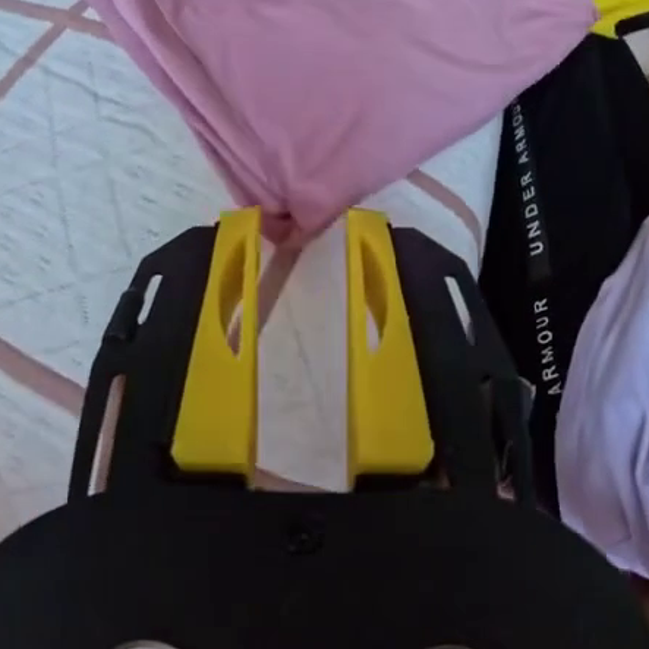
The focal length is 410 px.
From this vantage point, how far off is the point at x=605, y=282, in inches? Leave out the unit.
12.0
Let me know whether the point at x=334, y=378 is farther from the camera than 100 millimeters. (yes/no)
Yes.
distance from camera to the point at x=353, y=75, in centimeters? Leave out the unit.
21.0
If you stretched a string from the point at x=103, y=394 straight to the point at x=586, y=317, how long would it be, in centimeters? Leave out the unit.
34.8
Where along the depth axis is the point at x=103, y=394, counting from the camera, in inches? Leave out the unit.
2.9
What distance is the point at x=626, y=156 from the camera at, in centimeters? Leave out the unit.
34.7
